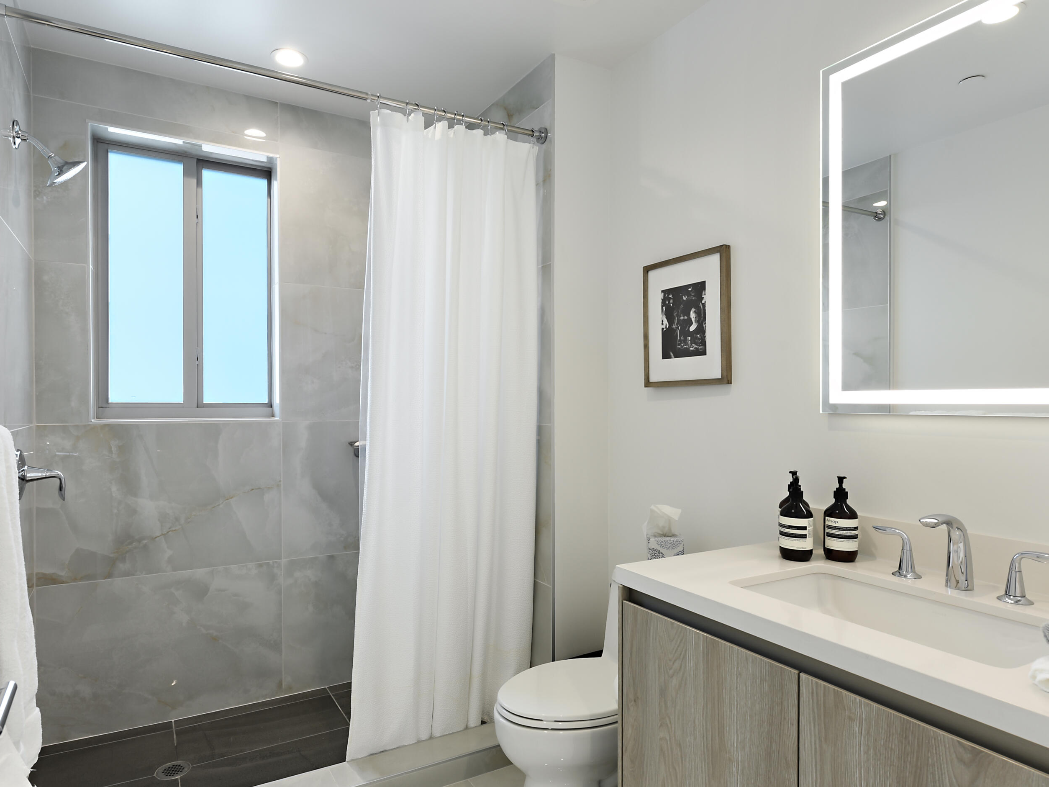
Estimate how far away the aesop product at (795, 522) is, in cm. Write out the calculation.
Edge pixels: (795, 471), (795, 561)
Real size ~ 22.3 cm
Size in pixels = 561 - 471 = 90 px
Focal length ~ 660 px
Depth = focal length * real size / size in pixels = 660 * 22.3 / 90 = 163.5 cm
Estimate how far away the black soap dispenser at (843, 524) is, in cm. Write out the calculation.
Edge pixels: (841, 475), (840, 562)
Real size ~ 21.4 cm
Size in pixels = sqrt((841 - 840)**2 + (562 - 475)**2) = 87 px
Depth = focal length * real size / size in pixels = 660 * 21.4 / 87 = 162.3 cm
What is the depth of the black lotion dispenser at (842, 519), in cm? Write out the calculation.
Edge pixels: (841, 475), (840, 562)
Real size ~ 21.4 cm
Size in pixels = sqrt((841 - 840)**2 + (562 - 475)**2) = 87 px
Depth = focal length * real size / size in pixels = 660 * 21.4 / 87 = 162.3 cm
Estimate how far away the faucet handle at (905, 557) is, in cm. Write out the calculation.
Edge pixels: (887, 526), (909, 579)
Real size ~ 13.0 cm
Size in pixels = sqrt((909 - 887)**2 + (579 - 526)**2) = 57 px
Depth = focal length * real size / size in pixels = 660 * 13.0 / 57 = 150.5 cm
